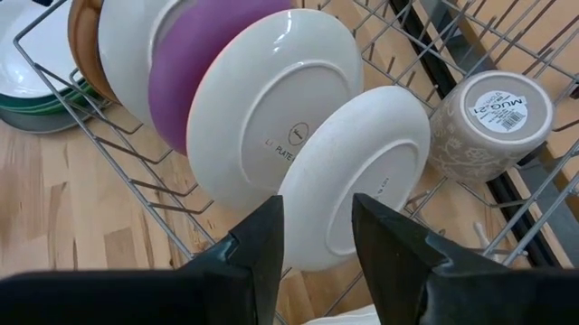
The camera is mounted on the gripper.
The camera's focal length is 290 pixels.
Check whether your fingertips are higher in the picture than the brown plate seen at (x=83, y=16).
no
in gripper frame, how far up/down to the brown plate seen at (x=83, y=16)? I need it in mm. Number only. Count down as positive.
-87
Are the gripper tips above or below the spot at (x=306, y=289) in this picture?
above
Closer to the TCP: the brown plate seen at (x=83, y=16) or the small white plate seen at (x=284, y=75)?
small white plate
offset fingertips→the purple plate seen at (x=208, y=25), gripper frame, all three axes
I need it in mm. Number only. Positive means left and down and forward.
77, -77, 169
